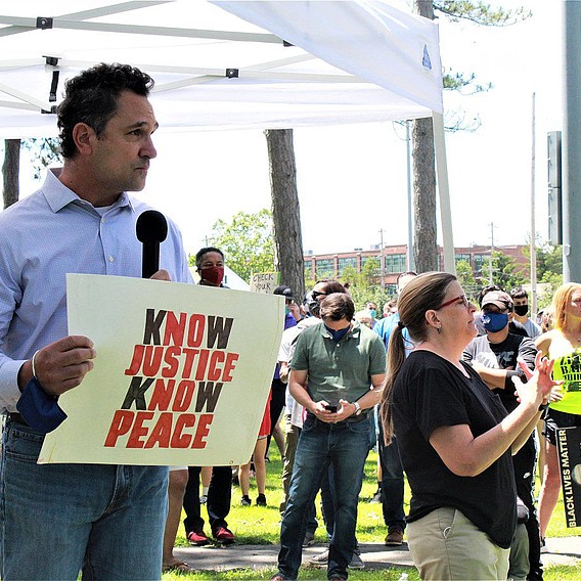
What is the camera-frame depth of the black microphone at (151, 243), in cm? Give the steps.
Opposite edges: (150, 209), (150, 278)
True size across the line of sight ≈ 18.8 cm
Size in pixels = 278 - 209 = 69 px
Focal length ≈ 940 px
Distance = focal length × true size / size in pixels = 940 × 18.8 / 69 = 256.1 cm
